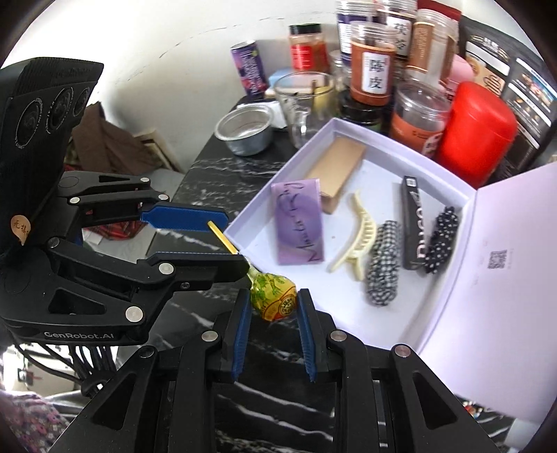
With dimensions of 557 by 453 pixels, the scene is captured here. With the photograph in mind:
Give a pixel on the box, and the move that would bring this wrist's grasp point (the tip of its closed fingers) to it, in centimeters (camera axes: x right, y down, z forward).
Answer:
(449, 289), offset (16.0, 1.1, 1.6)

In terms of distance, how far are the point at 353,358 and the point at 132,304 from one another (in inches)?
3.11

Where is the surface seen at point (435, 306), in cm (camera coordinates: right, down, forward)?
(15.3, 6.5, 15.4)

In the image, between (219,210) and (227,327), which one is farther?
(219,210)

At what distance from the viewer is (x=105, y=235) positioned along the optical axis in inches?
24.99

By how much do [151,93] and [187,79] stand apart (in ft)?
0.576

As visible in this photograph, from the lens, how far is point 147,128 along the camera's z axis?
67.8 centimetres

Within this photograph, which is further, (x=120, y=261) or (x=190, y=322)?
(x=190, y=322)

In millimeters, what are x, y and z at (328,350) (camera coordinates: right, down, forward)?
(21, 42, 71)

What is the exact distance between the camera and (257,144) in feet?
1.023

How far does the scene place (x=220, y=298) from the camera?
25.0 cm

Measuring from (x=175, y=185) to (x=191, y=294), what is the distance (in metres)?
0.649

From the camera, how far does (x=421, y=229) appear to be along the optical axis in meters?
0.200

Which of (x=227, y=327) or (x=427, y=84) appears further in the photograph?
(x=427, y=84)

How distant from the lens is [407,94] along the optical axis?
7.42 inches

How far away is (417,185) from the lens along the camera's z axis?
0.222 metres

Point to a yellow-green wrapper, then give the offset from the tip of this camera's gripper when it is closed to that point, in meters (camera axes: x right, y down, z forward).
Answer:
(273, 296), offset (-0.001, -0.006, -0.021)

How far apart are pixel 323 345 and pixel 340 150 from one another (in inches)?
9.76

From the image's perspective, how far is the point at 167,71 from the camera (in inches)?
16.46
